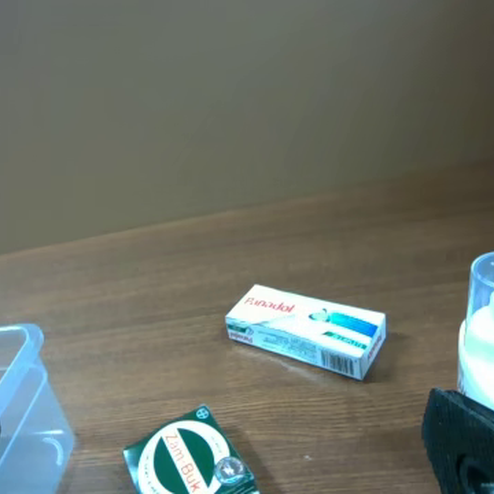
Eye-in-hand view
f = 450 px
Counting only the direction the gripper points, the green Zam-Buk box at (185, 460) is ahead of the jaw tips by 11.4 centimeters.
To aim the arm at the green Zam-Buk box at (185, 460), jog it 2.2 centimeters to the left and 15.3 centimeters down.
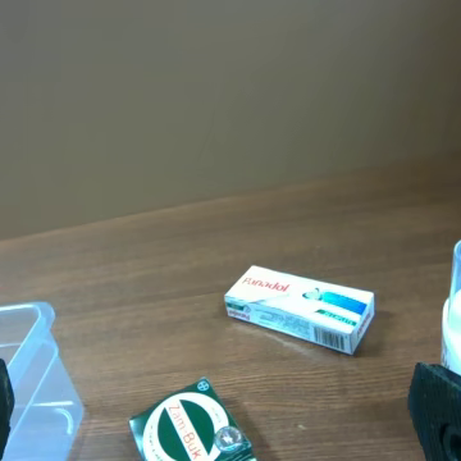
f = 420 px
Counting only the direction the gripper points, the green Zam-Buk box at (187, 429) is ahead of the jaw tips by 11.3 centimeters.
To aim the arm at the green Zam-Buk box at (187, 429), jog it 2.2 centimeters to the left and 15.3 centimeters down.
